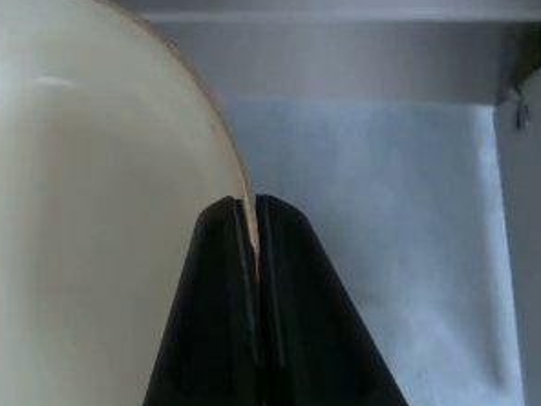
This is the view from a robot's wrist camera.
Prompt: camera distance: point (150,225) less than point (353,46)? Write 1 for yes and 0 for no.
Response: 1

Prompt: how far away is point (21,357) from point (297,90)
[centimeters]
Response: 61.6

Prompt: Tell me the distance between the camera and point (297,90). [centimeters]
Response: 73.1

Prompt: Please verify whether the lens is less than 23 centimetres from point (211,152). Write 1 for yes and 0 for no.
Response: 1

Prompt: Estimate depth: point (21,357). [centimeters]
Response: 14.7

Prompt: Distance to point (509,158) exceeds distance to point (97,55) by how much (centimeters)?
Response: 46.8

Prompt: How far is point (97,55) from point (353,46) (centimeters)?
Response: 61.0

